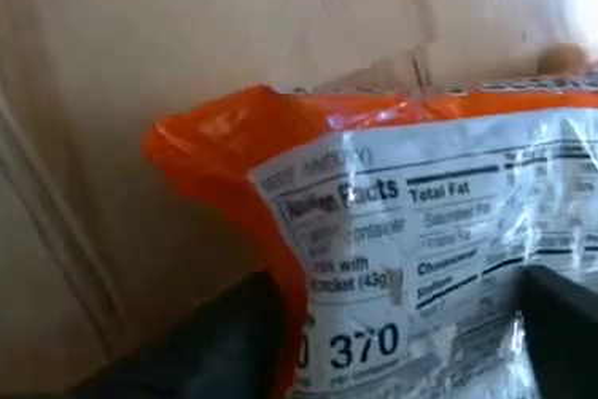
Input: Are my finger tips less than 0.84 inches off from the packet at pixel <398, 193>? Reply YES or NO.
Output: NO
